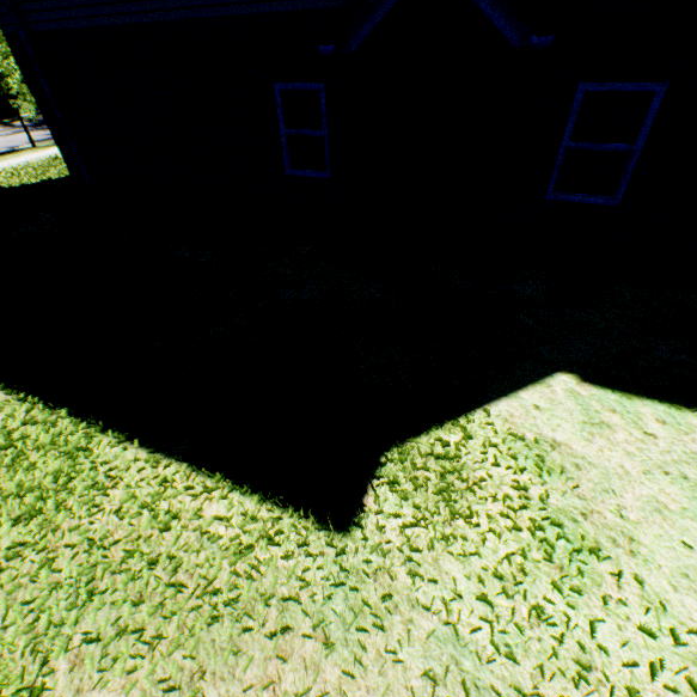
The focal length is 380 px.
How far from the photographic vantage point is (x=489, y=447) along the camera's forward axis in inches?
157

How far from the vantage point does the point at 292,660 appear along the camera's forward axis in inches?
107

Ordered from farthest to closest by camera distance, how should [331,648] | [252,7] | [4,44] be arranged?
1. [4,44]
2. [252,7]
3. [331,648]

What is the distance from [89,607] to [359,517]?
2250 mm

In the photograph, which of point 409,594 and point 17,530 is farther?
point 17,530

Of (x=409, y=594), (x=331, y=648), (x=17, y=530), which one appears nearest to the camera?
(x=331, y=648)

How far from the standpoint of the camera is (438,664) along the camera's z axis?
8.78 feet

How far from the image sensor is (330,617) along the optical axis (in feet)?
9.54

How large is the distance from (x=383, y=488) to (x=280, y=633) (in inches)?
55.9

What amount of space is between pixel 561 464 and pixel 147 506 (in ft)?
13.2

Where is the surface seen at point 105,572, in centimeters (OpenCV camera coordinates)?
(-204, 188, 320)

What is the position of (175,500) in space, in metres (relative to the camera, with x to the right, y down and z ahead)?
(-1.67, 1.47, 3.68)

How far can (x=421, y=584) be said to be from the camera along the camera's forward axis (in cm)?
306

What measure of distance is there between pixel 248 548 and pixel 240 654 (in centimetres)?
73

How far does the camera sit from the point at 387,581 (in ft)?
10.1

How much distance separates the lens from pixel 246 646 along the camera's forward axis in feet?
9.15

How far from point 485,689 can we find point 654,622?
1363mm

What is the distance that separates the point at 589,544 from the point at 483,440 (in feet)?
3.93

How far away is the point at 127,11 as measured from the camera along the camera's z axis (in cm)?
731

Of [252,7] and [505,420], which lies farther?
[252,7]

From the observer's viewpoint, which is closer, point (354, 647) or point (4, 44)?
point (354, 647)

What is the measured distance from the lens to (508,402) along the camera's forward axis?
14.5 feet

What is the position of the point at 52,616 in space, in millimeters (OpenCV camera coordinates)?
(-2307, 2085, 2960)
